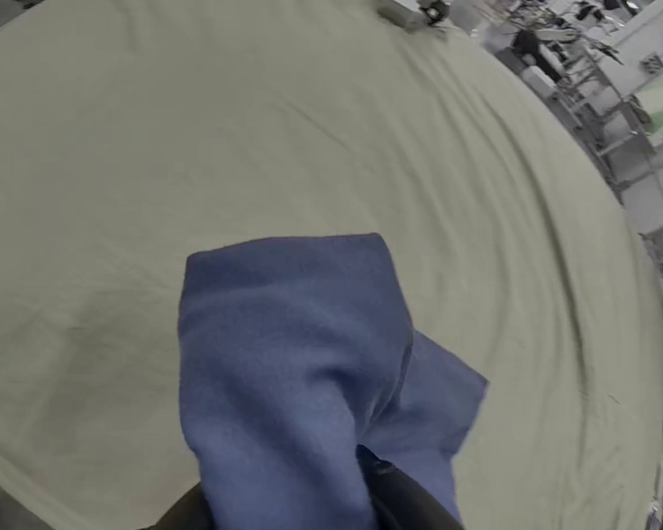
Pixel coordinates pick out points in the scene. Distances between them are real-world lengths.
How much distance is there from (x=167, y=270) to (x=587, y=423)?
1.770 ft

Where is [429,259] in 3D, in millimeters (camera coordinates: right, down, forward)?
(92, -6, 296)

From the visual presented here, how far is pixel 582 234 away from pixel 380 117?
47.1 cm

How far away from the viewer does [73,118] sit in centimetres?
21.1

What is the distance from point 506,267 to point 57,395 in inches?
16.97

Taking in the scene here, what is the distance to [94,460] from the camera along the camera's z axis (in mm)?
132

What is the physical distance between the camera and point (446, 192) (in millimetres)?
347

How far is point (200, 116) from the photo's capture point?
0.853ft

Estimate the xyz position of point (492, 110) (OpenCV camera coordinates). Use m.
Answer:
(0.303, -0.299, 0.527)

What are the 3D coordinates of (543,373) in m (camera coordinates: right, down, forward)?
(0.251, 0.118, 0.313)

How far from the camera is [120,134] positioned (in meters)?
0.223

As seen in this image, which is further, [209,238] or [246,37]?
[246,37]

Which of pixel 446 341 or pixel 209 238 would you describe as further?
pixel 446 341

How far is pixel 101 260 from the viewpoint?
0.181 metres

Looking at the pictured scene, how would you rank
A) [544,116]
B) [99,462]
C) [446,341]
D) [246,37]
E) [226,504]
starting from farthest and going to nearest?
[544,116]
[246,37]
[446,341]
[99,462]
[226,504]

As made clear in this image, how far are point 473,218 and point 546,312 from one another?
15.7 centimetres

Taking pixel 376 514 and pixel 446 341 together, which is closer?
pixel 376 514

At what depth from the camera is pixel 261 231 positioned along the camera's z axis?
238mm

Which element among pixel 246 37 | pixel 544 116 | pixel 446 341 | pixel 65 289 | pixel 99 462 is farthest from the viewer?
pixel 544 116

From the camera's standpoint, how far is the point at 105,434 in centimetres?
14.1

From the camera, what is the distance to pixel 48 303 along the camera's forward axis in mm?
155

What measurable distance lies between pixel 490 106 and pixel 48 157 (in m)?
0.661

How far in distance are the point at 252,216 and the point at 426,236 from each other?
0.539ft
